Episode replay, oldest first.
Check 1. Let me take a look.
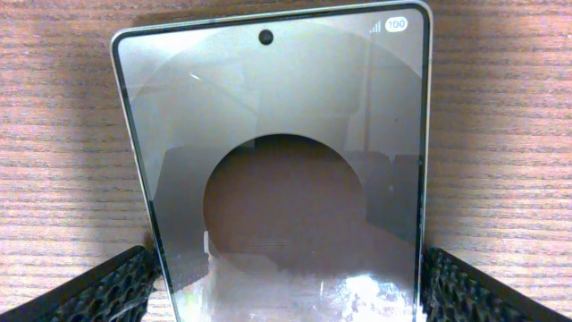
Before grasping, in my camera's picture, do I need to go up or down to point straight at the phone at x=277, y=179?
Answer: Per the wrist feed, pointing the jaws at the phone at x=277, y=179 needs a move up.
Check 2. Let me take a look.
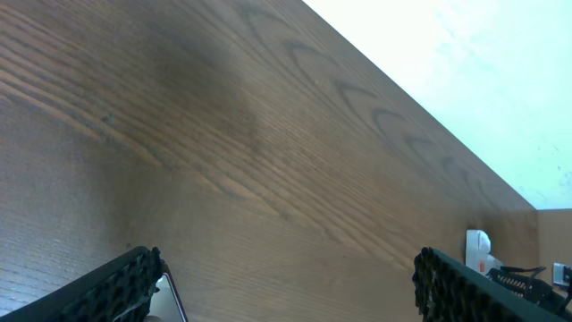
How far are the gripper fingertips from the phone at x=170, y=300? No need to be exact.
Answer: From the end effector fingertips to the phone at x=170, y=300 it is 10in.
